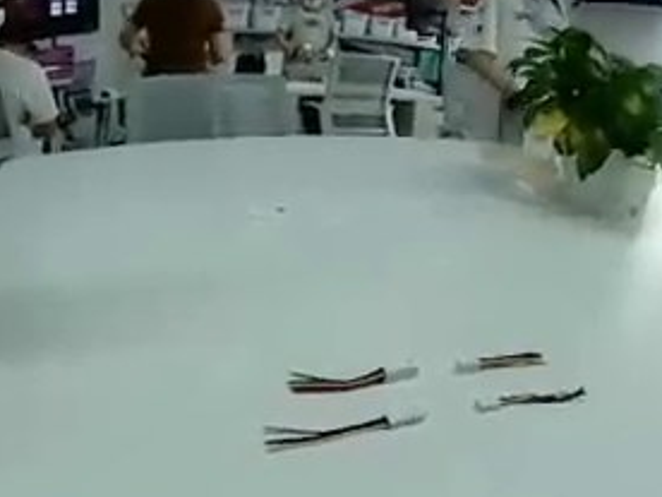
> For this image, is point (629, 258) less than 1300 millimetres away from the camera?
yes
> How much farther than point (596, 320) is point (603, 265) from the camera? Reply in plain English.
From the viewpoint, point (603, 265) is farther than point (596, 320) by approximately 146 millimetres.
> How far off is point (545, 92) from whoever took this picture? Reply in plain English.
Point (545, 92) has a depth from the camera of 827 millimetres.
> How far away from the viewer does point (197, 190) sit? Reply in plain English.
By my estimate, point (197, 190) is 769 millimetres from the camera.
> From where this photo was taken, how far away is point (224, 37)? Reply in plain English.
The z-distance from the camera to point (224, 37) is 2572 millimetres.
